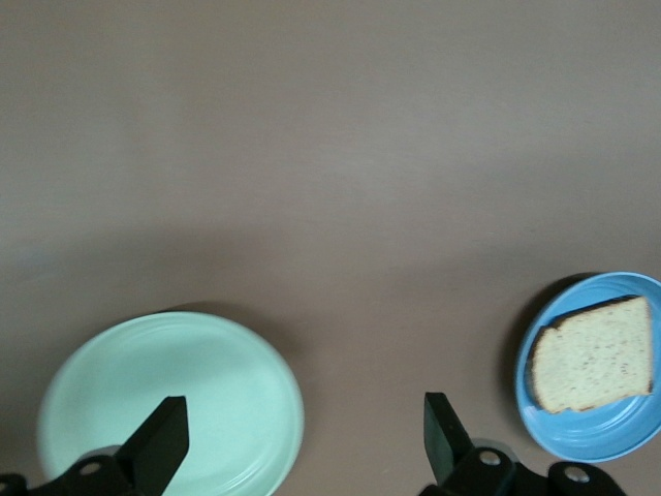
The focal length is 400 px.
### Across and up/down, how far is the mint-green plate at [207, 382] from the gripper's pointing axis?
left: 0.098 m, down: 0.065 m

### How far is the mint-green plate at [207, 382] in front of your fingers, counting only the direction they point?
0.172 m

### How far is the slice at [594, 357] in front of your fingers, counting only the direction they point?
0.230 m

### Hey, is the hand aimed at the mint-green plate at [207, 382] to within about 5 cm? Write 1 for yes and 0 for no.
0

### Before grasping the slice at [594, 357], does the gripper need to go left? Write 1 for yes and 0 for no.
0

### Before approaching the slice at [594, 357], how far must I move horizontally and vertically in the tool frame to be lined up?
right: 0.272 m, down: 0.063 m

